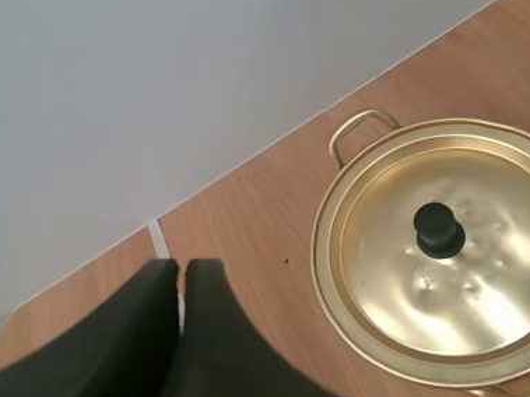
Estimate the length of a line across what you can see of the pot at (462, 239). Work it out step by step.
True size: about 16.4 cm
Opposite edges: (433, 384), (486, 122)
Apparent size = sqrt((486 - 433)^2 + (384 - 122)^2) = 267 px
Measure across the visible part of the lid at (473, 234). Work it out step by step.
True size: about 16.4 cm
Opposite edges: (442, 387), (497, 124)
Apparent size = sqrt((497 - 442)^2 + (387 - 124)^2) = 269 px
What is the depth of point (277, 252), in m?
0.462
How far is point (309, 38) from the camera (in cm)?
45.4
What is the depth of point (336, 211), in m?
0.368
